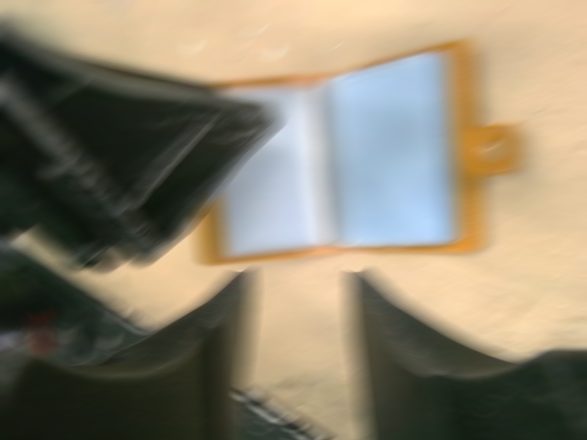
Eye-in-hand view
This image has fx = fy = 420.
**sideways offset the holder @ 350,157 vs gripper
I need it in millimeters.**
27 mm to the right

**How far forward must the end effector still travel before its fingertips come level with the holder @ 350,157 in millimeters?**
95 mm

